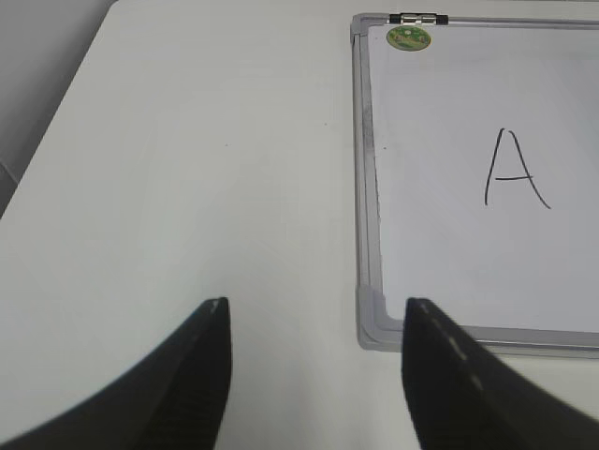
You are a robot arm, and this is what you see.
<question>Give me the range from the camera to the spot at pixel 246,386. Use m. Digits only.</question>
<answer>0.334</answer>
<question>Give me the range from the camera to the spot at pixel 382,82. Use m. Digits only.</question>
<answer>0.543</answer>
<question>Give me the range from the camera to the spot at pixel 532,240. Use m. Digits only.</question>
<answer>0.405</answer>
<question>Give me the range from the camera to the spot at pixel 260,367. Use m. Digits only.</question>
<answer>0.343</answer>
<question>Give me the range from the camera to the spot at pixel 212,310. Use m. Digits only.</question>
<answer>0.106</answer>
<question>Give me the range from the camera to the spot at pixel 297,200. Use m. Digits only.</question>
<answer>0.439</answer>
